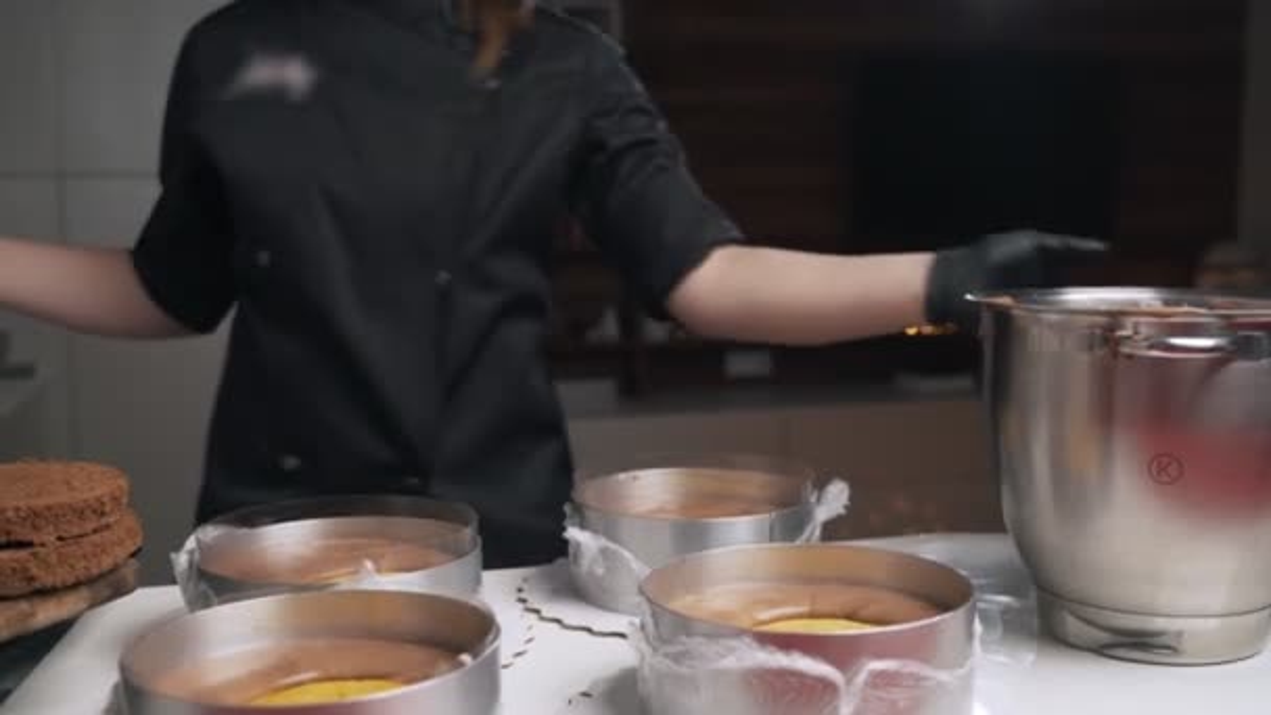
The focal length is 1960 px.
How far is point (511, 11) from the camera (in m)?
1.94
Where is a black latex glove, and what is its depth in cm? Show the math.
Pixel: (1002, 270)
Edge pixels: (927, 295), (1104, 243)
Size in the image = √((1104 - 927)² + (295 - 243)²) = 184 px
Real size ≈ 15.6 cm
Distance = focal length · real size / size in the image = 1960 · 15.6 / 184 = 166.2 cm
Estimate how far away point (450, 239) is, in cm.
192.0
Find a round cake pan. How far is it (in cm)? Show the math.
Pixel: (337, 548)
Edge pixels: (193, 559), (479, 540)
Size in the image = √((479 - 193)² + (559 - 540)²) = 287 px
Real size ≈ 21.9 cm
Distance = focal length · real size / size in the image = 1960 · 21.9 / 287 = 149.6 cm
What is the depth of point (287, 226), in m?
1.89
